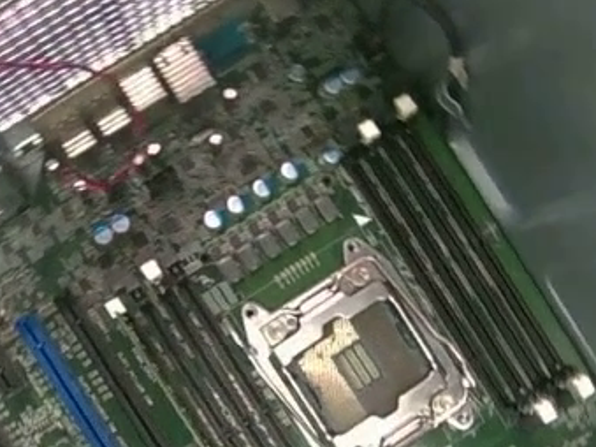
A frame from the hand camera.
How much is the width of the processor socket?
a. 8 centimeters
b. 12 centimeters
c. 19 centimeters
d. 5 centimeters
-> a. 8 centimeters
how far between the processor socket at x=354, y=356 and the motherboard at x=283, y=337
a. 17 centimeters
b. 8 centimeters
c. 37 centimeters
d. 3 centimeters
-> d. 3 centimeters
